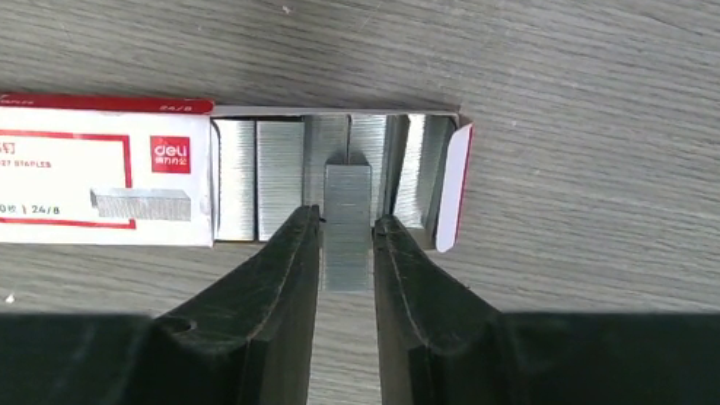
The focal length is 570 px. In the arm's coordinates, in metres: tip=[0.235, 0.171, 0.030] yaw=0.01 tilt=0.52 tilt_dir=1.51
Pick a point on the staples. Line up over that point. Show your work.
Staples: pixel (347, 207)
Spot straight below the gripper: (343, 211)
Error right in the picture ≈ 0.001 m
Error up in the picture ≈ 0.001 m
Picture right, in the arm's axes = (cos(yaw), sin(yaw)) = (cos(0.01), sin(0.01)) = (1.000, 0.010)
Picture up, in the arm's axes = (-sin(yaw), cos(yaw)) = (-0.010, 1.000)
Move = error right × picture right + error up × picture up = 0.001 × (1.000, 0.010) + 0.001 × (-0.010, 1.000) = (0.001, 0.001) m
Goal = tip + move = (0.235, 0.171) + (0.001, 0.001) = (0.236, 0.172) m
Distance to move = √(0.001² + 0.001²) = 0.001 m
Lined up before the move (within 0.02 m)? 0.001 < 0.02, so yes
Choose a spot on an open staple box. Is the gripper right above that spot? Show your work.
Open staple box: pixel (76, 169)
Spot straight below the gripper: (343, 211)
Error right in the picture ≈ -0.069 m
Error up in the picture ≈ 0.014 m
Picture right, in the arm's axes = (cos(yaw), sin(yaw)) = (cos(0.01), sin(0.01)) = (1.000, 0.010)
Picture up, in the arm's axes = (-sin(yaw), cos(yaw)) = (-0.010, 1.000)
Move = error right × picture right + error up × picture up = -0.069 × (1.000, 0.010) + 0.014 × (-0.010, 1.000) = (-0.069, 0.013) m
Goal = tip + move = (0.235, 0.171) + (-0.069, 0.013) = (0.166, 0.184) m
Distance to move = √((-0.069)² + 0.013²) = 0.070 m
Lined up (within 0.02 m)? 0.070 ≥ 0.02, so no
